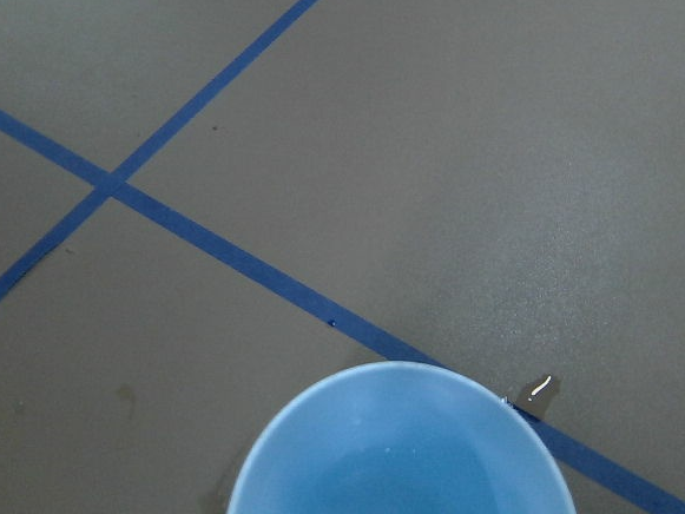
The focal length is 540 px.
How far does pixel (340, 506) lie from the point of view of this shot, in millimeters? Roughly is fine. 187 mm
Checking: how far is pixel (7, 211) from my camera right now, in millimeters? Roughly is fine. 267 mm
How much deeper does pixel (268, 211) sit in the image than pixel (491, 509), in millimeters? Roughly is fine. 102 mm
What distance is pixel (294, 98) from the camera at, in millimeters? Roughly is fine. 299 mm
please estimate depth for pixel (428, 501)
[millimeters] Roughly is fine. 187 mm
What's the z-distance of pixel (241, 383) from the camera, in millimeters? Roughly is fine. 221 mm
